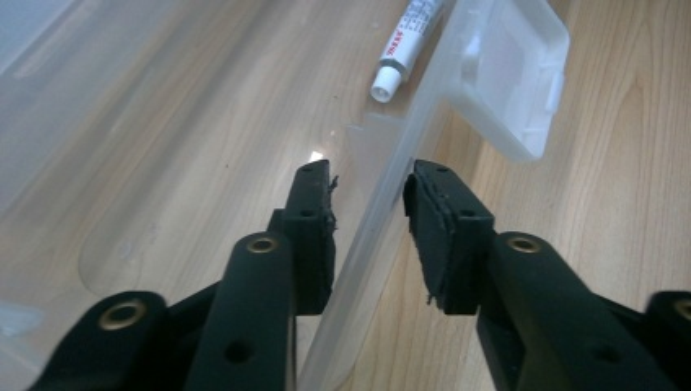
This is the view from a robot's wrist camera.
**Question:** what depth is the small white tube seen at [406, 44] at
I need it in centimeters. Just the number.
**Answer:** 21

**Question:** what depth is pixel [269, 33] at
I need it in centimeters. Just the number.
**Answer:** 26

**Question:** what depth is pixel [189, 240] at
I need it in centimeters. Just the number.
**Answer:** 20

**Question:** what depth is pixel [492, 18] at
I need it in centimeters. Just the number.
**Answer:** 11

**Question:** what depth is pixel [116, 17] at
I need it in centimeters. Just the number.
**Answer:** 30

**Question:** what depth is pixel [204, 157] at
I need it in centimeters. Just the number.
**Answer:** 23

